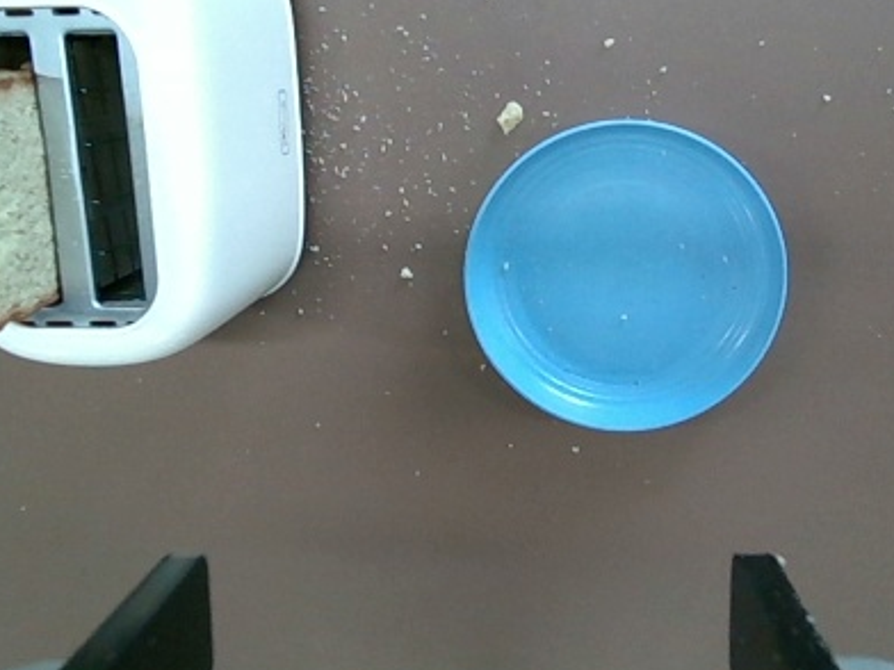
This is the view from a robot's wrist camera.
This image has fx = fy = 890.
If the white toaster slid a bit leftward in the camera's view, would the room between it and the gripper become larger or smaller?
larger
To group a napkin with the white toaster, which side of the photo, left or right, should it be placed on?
left
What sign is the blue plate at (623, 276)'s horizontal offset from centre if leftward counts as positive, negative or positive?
negative
